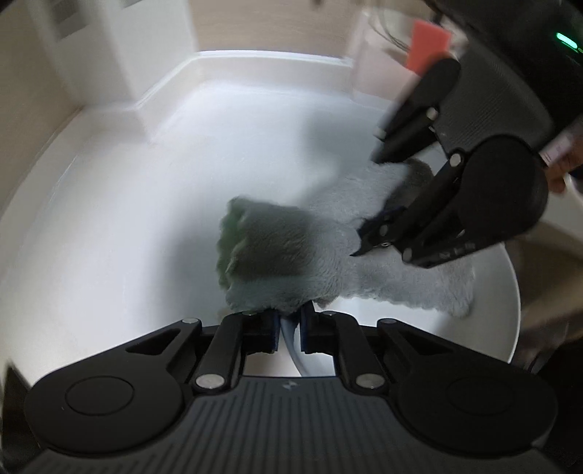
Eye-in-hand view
How far off is the point at (451,162) from whoever took this picture, in millimeters?
130
The point at (78,303) or the point at (499,179), farther from camera?
point at (78,303)
Between the point at (214,284) and the point at (238,54), which is at greater depth?
point at (238,54)
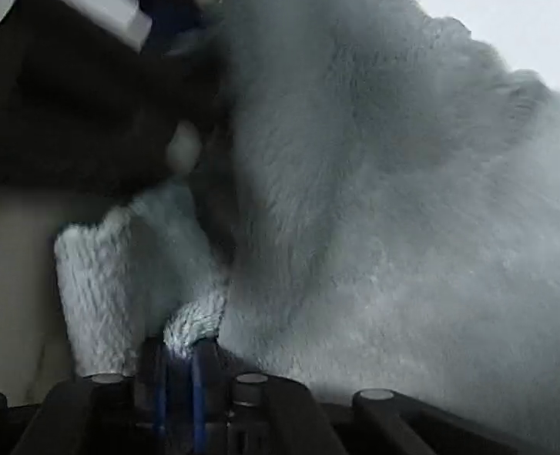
How far off is the point at (362,425) from whoever took this picture, in millimeters?
87
The point at (177,393) or the point at (554,35), farther from camera?
point at (554,35)
Between the point at (289,35) and the point at (104,174), which is at greater depth?
point at (289,35)
